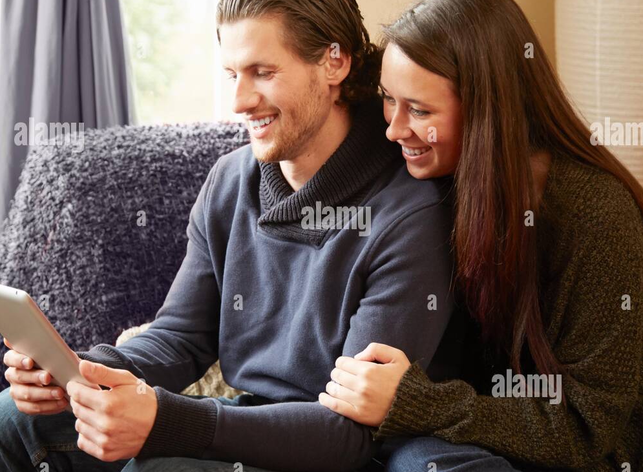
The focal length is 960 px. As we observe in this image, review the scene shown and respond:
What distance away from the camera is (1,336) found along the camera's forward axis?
6.79 feet

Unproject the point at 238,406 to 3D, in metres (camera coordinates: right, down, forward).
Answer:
(-0.13, 0.27, 1.51)

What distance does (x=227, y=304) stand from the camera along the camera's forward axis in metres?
1.68

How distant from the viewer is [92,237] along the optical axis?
2.02 m

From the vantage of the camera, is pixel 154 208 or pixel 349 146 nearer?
pixel 349 146

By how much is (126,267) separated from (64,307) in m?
0.15

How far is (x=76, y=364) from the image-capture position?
4.38 ft

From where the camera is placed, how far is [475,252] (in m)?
1.45

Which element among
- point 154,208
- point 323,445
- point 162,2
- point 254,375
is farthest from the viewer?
point 162,2

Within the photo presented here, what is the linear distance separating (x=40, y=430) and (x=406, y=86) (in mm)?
800

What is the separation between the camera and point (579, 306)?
1.46 metres

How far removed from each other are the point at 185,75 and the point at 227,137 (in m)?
0.65

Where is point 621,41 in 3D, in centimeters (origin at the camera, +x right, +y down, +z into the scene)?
(75, -49, 238)

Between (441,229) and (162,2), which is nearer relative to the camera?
(441,229)

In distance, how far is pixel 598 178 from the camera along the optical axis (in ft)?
4.90

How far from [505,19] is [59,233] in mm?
1043

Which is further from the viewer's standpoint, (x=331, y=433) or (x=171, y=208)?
(x=171, y=208)

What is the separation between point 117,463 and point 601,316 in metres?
0.80

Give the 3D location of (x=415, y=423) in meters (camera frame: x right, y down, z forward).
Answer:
(0.14, 0.27, 1.39)

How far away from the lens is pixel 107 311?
202 centimetres

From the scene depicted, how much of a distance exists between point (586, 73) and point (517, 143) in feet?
3.50

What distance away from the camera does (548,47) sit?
2.87 metres

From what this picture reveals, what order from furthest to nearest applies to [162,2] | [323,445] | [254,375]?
1. [162,2]
2. [254,375]
3. [323,445]
